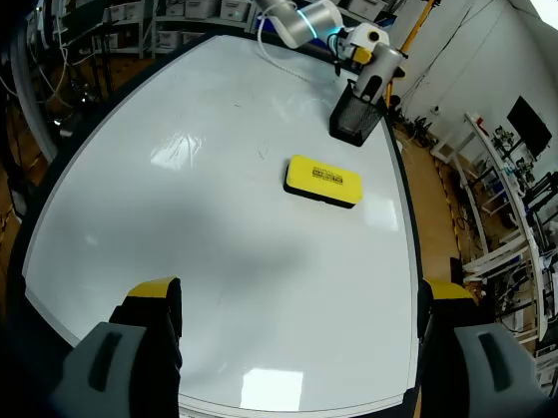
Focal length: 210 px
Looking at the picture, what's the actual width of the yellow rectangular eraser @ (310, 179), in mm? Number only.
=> 52
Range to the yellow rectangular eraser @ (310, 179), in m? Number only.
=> 0.281
